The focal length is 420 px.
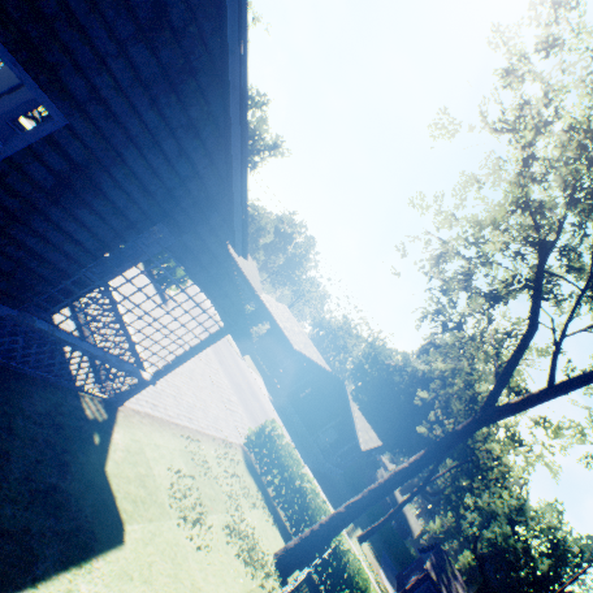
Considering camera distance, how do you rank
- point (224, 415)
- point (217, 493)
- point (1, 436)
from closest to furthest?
point (1, 436), point (217, 493), point (224, 415)

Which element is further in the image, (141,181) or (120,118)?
(141,181)

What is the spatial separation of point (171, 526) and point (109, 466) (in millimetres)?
2026

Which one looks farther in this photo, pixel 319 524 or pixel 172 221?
pixel 319 524

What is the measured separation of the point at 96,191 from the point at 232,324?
5.38 meters

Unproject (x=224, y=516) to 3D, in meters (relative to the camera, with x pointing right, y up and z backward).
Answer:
(-2.05, -6.32, -12.27)

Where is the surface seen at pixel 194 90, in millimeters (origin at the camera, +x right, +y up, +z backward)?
(-1313, 2674, -5371)

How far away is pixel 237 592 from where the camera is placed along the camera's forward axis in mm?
10224

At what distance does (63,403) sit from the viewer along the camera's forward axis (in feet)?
27.5

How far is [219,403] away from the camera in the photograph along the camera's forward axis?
19.9m

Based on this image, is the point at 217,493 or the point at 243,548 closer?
the point at 243,548

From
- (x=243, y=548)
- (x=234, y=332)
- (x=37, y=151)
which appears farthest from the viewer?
(x=243, y=548)

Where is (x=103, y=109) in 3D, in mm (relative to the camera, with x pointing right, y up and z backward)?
(-2283, 2223, -4982)

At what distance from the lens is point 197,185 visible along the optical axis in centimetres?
656

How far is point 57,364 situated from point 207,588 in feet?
18.5

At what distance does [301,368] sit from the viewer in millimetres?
47722

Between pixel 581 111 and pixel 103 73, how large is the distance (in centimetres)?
1573

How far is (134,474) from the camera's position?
9212 millimetres

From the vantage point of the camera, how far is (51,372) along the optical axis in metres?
8.64

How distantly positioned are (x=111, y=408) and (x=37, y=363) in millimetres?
2603

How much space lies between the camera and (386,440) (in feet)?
208

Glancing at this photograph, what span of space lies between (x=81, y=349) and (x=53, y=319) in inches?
112

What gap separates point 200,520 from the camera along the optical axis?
1074 centimetres
